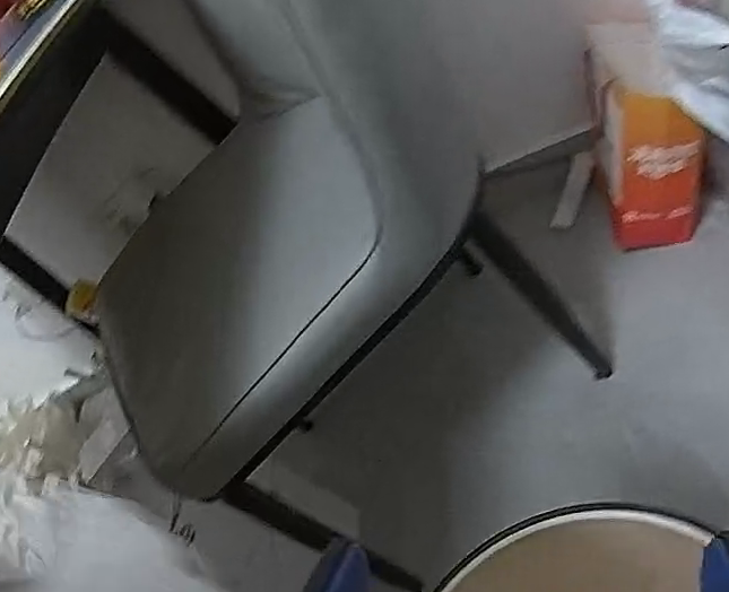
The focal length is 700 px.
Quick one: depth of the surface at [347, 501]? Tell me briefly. 0.99 meters or so.
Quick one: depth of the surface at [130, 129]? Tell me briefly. 1.05 meters or so.
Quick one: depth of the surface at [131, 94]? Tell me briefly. 1.00 meters or so.
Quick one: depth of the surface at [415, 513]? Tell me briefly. 0.91 meters or so.
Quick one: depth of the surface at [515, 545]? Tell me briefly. 0.38 meters or so.
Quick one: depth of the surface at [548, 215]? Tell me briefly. 1.07 meters or so.
